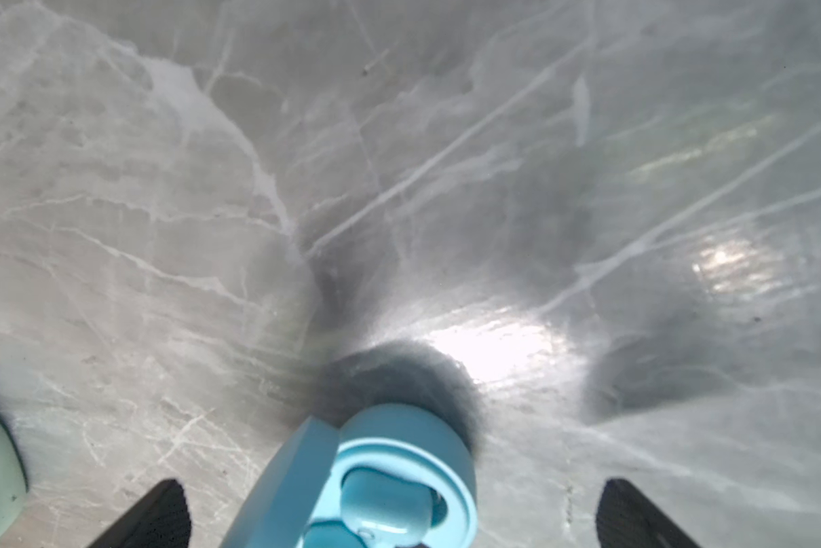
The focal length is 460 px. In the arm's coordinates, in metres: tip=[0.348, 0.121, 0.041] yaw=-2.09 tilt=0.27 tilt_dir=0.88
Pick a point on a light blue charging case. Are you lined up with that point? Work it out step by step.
Light blue charging case: at (359, 499)
Spot straight below the gripper: (398, 463)
Gap right in the image ≈ -0.007 m
Gap up in the image ≈ -0.006 m
Image right, in the arm's axes = (cos(yaw), sin(yaw)) = (cos(-2.09), sin(-2.09)) = (-0.496, -0.868)
Image up, in the arm's axes = (-sin(yaw), cos(yaw)) = (0.868, -0.496)
Move = gap right · image right + gap up · image up = -0.007 · (-0.496, -0.868) + (-0.006) · (0.868, -0.496) = (-0.002, 0.009) m
Goal = tip + move = (0.348, 0.121) + (-0.002, 0.009) = (0.346, 0.130) m
Length of the move = √((-0.002)² + 0.009²) = 0.009 m
Lined up (within 0.02 m)? 0.009 < 0.02, so yes
